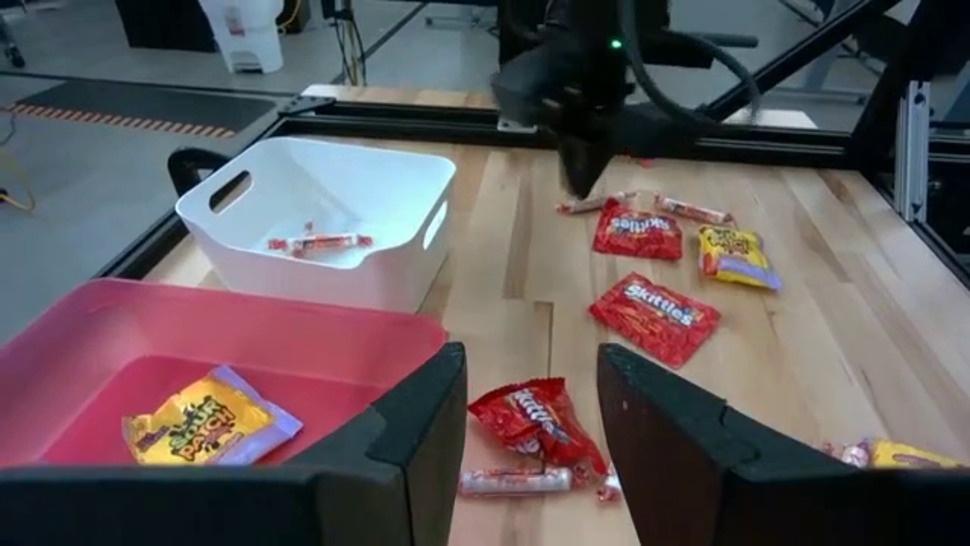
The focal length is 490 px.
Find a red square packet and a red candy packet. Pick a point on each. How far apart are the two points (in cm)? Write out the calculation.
Red square packet: at (638, 234), depth ~ 46.6 cm
Red candy packet: at (669, 323), depth ~ 38.7 cm
Difference across the image ~ 7.8 cm
Depth difference = 46.6 - 38.7 = 7.9 cm
Straight-line distance = sqrt(difference across the image**2 + depth difference**2) = sqrt(7.8**2 + 7.9**2) = 11.1 cm
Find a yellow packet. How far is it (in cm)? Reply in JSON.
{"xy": [214, 425], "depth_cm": 30.1}
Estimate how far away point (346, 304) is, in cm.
37.6
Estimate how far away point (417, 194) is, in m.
0.459
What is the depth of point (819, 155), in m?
0.590
